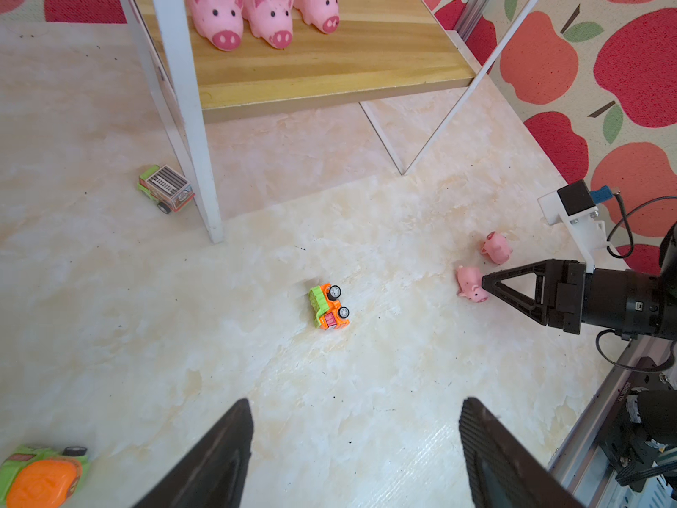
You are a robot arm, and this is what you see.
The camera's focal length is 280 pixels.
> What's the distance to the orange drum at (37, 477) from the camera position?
Around 0.194m.
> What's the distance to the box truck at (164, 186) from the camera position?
Around 0.286m.
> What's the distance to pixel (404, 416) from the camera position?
Around 0.303m.
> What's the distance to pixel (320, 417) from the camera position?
Around 0.281m.
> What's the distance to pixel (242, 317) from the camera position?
Around 0.295m.
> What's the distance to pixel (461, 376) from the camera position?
Around 0.338m.
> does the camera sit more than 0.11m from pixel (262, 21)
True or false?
True.
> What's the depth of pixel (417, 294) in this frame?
Around 0.363m.
